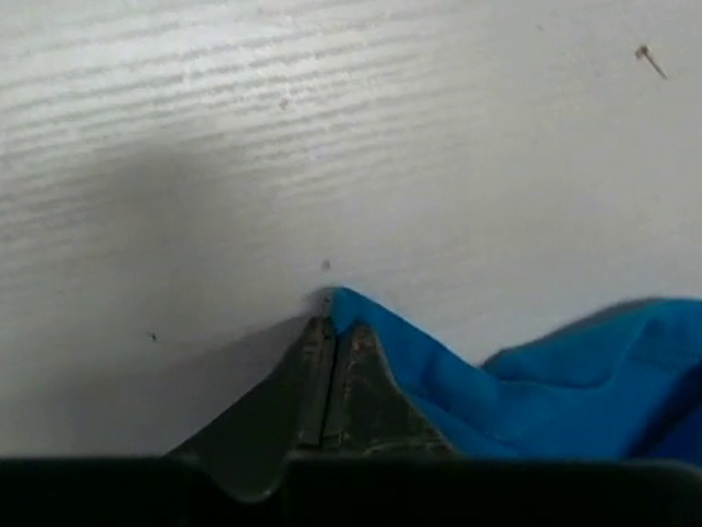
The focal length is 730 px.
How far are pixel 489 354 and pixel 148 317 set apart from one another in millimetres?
73

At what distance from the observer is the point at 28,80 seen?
130mm

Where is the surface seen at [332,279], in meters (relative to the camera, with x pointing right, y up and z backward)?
(-0.004, -0.003, -0.148)

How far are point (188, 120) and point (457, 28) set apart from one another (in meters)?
0.058

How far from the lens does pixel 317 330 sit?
136 millimetres

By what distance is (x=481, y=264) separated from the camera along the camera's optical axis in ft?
0.512

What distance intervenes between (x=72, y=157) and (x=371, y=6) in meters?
0.064

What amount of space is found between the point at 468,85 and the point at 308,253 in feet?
0.159

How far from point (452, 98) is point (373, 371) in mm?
66

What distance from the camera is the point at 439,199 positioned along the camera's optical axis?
152 mm

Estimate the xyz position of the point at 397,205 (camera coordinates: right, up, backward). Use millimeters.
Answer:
(10, 12, -150)

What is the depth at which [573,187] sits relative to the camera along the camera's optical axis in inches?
6.27

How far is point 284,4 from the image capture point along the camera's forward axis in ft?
0.457

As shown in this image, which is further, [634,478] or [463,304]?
[463,304]

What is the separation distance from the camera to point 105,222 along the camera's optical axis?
136 millimetres

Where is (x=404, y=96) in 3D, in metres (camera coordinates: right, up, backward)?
(0.011, 0.034, -0.147)

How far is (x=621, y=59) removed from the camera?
0.521 feet

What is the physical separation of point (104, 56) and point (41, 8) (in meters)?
0.013

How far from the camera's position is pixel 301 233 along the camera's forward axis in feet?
0.477

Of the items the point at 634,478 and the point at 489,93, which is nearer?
the point at 634,478

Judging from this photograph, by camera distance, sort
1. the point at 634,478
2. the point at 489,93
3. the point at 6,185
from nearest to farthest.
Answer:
1. the point at 634,478
2. the point at 6,185
3. the point at 489,93

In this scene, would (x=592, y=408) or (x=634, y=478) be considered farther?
(x=592, y=408)

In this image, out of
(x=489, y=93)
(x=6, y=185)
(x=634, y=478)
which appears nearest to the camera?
(x=634, y=478)
